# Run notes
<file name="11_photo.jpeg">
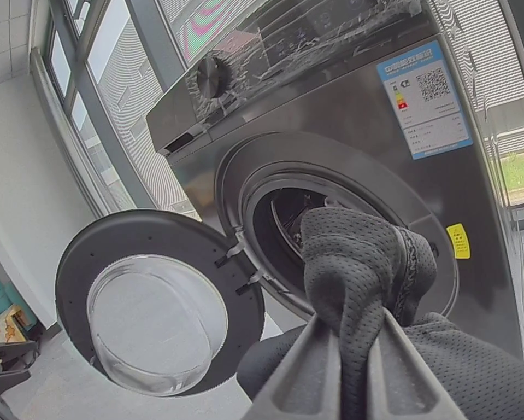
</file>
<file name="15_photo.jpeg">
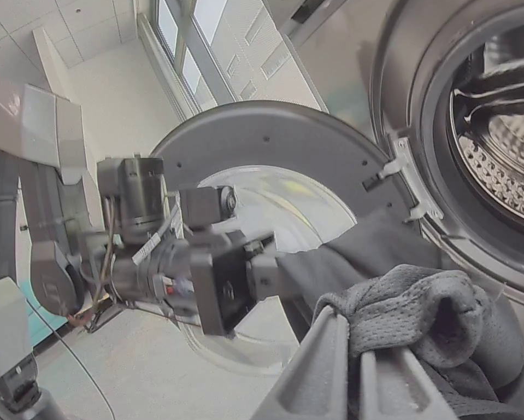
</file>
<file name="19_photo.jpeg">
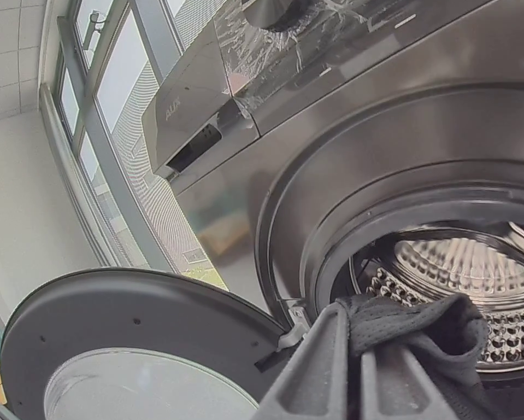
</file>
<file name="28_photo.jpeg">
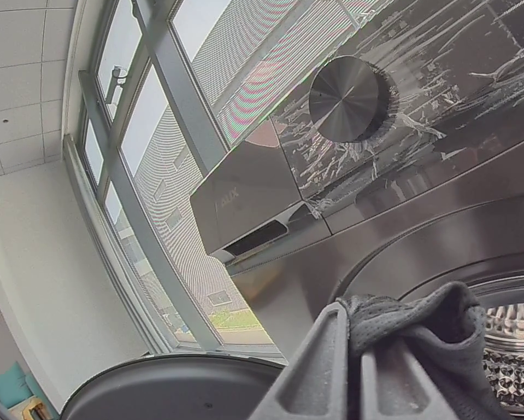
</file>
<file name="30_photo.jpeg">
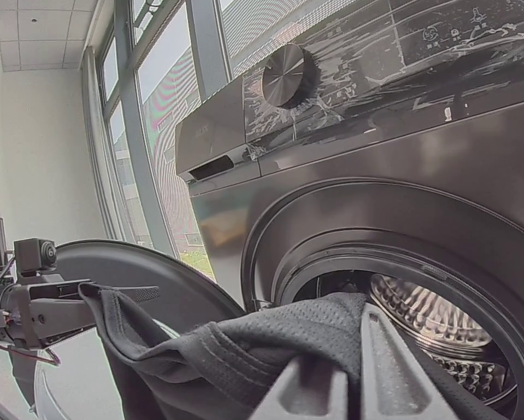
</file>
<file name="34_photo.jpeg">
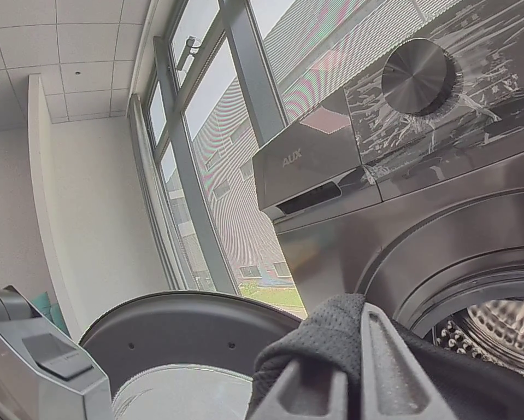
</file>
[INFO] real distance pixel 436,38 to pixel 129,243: 395.4 cm
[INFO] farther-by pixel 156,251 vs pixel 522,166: 360.3 cm
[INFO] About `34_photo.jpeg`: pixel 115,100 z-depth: 361.5 cm
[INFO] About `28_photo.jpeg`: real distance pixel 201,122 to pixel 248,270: 113.1 cm
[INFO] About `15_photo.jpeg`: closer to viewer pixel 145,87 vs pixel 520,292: pixel 520,292
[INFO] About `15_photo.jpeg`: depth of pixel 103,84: 355.4 cm
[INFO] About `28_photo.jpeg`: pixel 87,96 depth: 254.8 cm
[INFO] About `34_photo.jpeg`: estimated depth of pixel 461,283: 20.4 cm
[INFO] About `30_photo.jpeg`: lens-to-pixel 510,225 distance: 14.3 cm
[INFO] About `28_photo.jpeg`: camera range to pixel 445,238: 17.5 cm
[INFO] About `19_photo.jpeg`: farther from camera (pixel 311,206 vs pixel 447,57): pixel 311,206
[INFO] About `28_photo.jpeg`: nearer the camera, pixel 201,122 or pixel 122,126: pixel 201,122
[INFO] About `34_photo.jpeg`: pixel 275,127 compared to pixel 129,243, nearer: pixel 275,127
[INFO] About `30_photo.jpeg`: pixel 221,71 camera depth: 134.4 cm
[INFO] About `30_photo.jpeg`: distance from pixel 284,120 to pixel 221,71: 126.2 cm
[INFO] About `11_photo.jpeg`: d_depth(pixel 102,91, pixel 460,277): 210.4 cm
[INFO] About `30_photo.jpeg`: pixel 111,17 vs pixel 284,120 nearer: pixel 284,120
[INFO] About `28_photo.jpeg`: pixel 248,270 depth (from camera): 36.0 cm
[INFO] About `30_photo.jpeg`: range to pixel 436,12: 13.2 cm
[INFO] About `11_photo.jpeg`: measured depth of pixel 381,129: 27.4 cm
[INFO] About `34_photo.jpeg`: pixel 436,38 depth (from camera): 15.6 cm
